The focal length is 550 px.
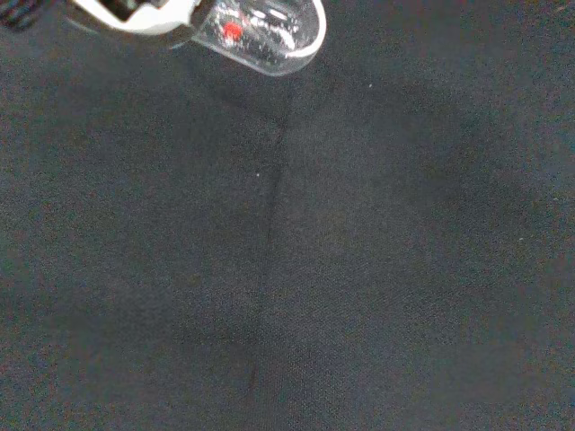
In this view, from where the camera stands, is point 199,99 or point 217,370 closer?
point 217,370

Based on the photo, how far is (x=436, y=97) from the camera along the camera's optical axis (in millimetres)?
226

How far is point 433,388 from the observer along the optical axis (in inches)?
7.23

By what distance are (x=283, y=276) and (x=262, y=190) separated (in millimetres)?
32

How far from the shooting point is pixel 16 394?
0.158m

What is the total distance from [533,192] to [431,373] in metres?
0.087

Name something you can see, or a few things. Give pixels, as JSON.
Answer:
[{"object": "weighing funnel", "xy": [265, 35]}]

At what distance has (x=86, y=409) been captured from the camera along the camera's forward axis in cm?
16.0

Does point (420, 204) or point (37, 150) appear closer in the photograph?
point (37, 150)

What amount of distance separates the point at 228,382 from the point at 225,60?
0.390 ft

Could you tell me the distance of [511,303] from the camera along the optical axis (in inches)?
7.90

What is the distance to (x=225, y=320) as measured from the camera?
0.582 feet

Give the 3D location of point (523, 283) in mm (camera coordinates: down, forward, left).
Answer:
(25, 205, -86)

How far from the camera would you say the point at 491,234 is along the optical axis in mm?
209

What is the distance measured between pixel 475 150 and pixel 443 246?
1.79 inches

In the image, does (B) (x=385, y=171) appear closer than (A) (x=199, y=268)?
No

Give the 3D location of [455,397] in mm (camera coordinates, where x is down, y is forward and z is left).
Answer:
(60, 184, -55)

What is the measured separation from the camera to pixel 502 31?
24.6cm
